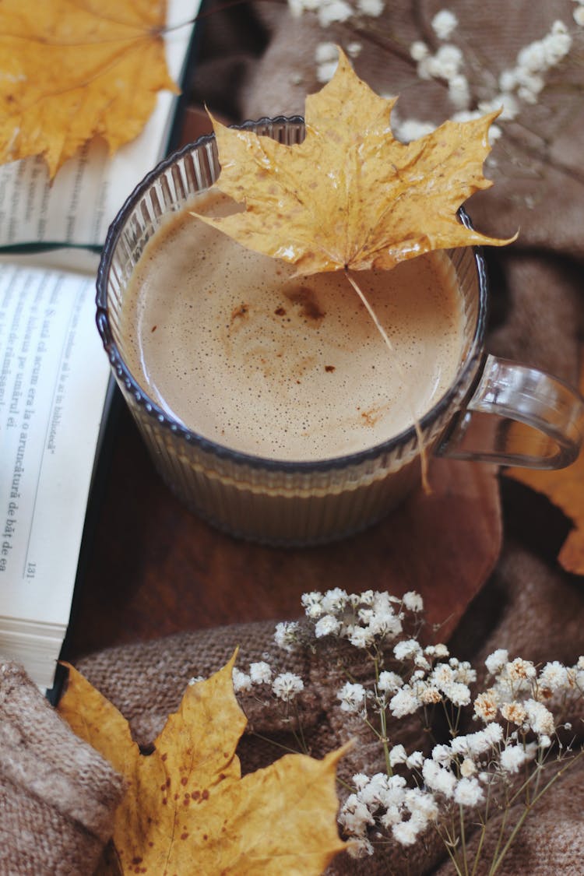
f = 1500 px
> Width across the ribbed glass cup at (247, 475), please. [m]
0.09 metres
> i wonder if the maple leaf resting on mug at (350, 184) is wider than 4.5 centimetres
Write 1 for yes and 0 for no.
1
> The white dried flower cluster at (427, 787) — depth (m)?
0.35 metres
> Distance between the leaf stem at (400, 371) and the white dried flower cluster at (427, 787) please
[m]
0.10 metres
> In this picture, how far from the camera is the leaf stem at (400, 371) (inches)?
15 inches
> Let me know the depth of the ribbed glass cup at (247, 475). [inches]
14 inches
